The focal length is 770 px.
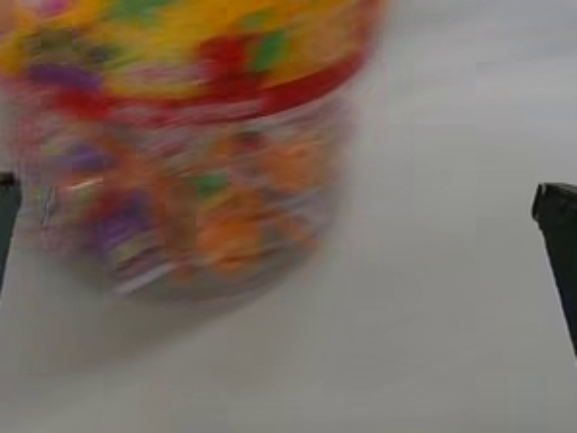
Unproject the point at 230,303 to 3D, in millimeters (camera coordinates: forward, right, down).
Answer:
(238, -18, 27)

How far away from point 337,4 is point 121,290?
11.5 centimetres

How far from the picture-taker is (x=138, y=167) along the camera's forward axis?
8.09 inches

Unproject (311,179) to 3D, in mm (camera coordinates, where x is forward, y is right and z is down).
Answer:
(223, 6, -11)

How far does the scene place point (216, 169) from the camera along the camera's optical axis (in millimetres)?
206

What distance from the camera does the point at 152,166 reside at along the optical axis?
0.204 meters

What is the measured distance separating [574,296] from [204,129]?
11.5cm

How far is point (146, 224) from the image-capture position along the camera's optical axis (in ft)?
0.723

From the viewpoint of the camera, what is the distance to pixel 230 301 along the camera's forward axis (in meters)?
0.239

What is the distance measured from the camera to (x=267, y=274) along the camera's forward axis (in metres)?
0.238

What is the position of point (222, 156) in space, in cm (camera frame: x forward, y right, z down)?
(20.2, -1.8, -1.6)

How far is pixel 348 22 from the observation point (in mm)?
182

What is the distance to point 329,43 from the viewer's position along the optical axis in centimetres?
18.3

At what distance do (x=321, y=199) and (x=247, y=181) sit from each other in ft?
0.102

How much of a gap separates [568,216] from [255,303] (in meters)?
0.150

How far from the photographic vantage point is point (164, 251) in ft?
0.744
